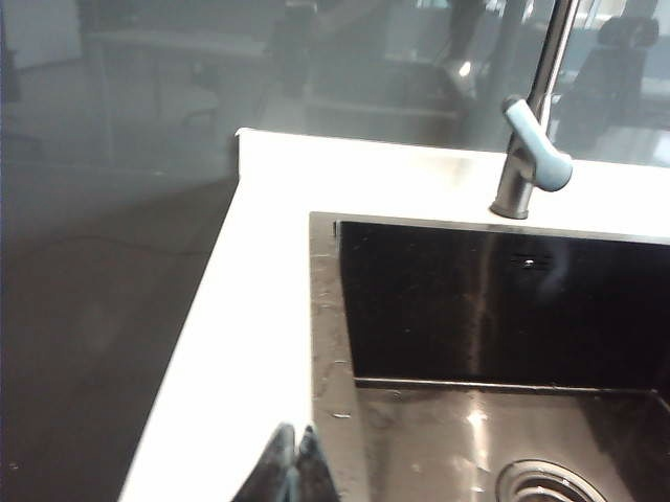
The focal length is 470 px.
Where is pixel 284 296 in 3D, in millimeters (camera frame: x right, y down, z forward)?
(-43, 32, 340)

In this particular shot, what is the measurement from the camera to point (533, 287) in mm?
525

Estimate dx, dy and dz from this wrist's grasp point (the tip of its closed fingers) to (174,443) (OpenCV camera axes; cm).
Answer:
(-6.7, 4.8, 12.0)

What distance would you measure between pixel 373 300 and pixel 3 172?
1.476 feet

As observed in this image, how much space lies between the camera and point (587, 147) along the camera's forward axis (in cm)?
64.6

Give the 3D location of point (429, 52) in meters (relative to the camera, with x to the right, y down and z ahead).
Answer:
(0.103, -0.239, 0.571)

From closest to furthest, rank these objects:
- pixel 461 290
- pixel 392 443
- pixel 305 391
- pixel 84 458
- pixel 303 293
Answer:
pixel 305 391, pixel 303 293, pixel 392 443, pixel 461 290, pixel 84 458

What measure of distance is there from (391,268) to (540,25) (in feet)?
1.160

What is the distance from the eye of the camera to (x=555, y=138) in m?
0.637

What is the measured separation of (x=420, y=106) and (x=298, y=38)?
0.548ft

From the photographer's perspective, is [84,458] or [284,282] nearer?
[284,282]

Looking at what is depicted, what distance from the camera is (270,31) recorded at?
0.535 metres

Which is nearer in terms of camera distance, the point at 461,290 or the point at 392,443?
the point at 392,443

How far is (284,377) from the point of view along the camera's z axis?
26.2cm

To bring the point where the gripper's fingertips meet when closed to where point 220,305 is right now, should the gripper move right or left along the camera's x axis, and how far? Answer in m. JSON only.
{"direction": "left", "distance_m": 0.074}

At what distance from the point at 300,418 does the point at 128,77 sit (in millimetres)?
459

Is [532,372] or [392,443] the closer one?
[392,443]

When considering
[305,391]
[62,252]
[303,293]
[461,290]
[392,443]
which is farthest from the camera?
[62,252]

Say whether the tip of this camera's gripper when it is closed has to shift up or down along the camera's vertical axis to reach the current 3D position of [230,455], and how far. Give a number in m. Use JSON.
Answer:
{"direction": "down", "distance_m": 0.053}

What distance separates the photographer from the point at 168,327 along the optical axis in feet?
2.176

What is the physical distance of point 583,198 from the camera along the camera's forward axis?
0.653 m

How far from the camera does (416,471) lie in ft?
1.439

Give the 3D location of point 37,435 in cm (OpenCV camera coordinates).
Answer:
(-45.5, 27.2, 70.6)

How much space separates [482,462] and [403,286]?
18.6 cm

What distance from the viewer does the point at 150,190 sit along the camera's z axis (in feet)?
1.914

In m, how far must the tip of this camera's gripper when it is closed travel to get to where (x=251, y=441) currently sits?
0.140

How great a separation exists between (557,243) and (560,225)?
6.6 centimetres
